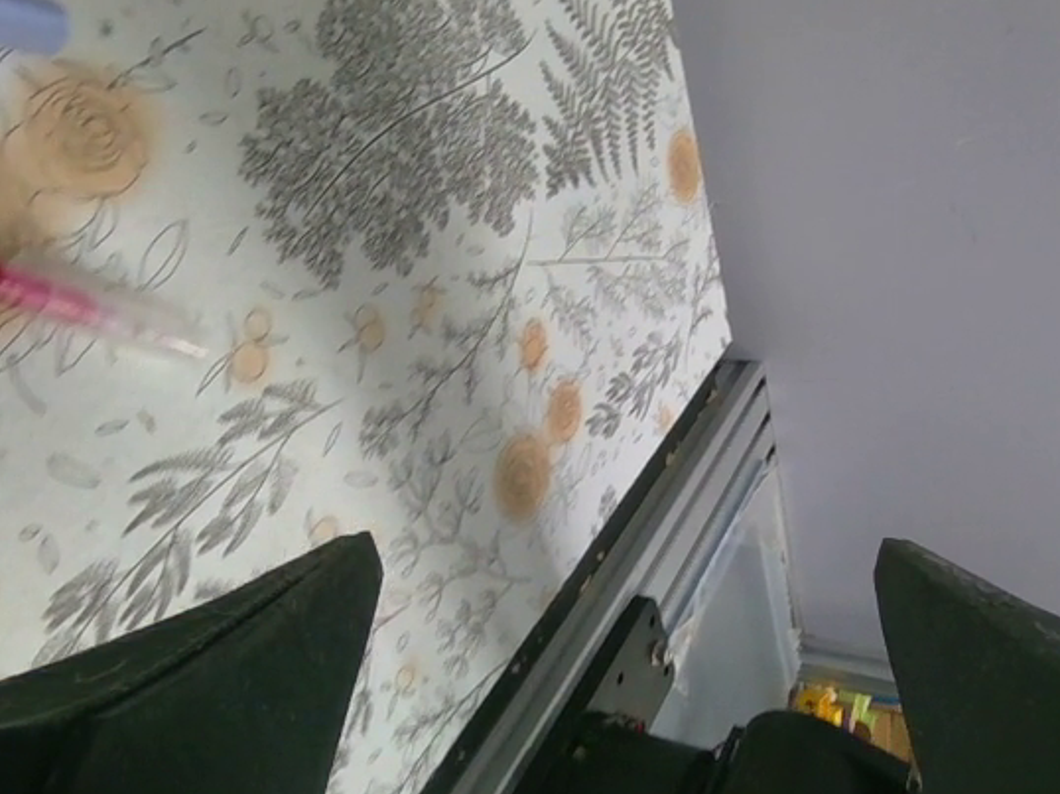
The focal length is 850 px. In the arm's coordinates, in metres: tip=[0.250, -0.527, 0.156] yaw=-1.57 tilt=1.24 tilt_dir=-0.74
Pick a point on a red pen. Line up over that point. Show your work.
Red pen: at (58, 292)
Spot straight below the gripper: (131, 497)
Error right in the image ≈ -0.020 m
Error up in the image ≈ 0.049 m
Image right, in the arm's axes = (cos(yaw), sin(yaw)) = (cos(-1.57), sin(-1.57)) = (0.001, -1.000)
Image up, in the arm's axes = (-sin(yaw), cos(yaw)) = (1.000, 0.001)
Move = error right * image right + error up * image up = -0.020 * (0.001, -1.000) + 0.049 * (1.000, 0.001) = (0.049, 0.020) m
New position = tip + move = (0.250, -0.527) + (0.049, 0.020) = (0.299, -0.507) m
Distance to move = sqrt(0.049^2 + 0.020^2) = 0.053 m
Lined up to begin with (within 0.02 m)? 0.053 >= 0.02, so no
